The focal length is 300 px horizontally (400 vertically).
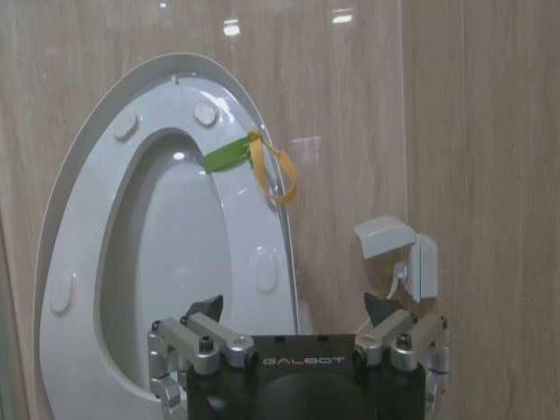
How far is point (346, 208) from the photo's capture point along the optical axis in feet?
2.266

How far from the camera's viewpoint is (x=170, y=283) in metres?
0.469

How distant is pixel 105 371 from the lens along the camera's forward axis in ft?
1.292

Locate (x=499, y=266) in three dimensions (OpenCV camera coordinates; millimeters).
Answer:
(318, 62, 419)

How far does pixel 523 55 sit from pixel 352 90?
0.363 metres

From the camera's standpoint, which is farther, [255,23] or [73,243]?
[255,23]

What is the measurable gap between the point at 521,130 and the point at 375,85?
14.09 inches

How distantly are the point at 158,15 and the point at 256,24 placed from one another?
23.5 cm

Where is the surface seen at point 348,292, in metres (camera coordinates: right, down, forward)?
(0.162, 0.145, 0.691)

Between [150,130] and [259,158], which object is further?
[150,130]

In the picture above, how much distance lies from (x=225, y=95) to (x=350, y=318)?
18.52 inches

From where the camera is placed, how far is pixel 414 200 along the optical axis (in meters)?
0.676

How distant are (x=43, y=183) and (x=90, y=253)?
1.473ft

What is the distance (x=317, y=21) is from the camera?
0.688 meters

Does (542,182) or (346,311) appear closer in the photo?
(542,182)

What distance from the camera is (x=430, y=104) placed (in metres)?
0.594

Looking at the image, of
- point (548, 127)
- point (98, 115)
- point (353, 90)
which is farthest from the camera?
point (353, 90)

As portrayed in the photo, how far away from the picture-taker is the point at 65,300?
16.01 inches

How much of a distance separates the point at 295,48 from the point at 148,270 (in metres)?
0.486

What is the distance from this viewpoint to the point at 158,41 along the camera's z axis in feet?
2.321

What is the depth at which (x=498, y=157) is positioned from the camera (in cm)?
40.6

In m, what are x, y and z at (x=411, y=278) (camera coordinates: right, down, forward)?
(0.270, 0.106, 0.598)

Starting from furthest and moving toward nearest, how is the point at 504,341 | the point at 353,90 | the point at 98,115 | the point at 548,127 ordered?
the point at 353,90 > the point at 98,115 > the point at 504,341 > the point at 548,127
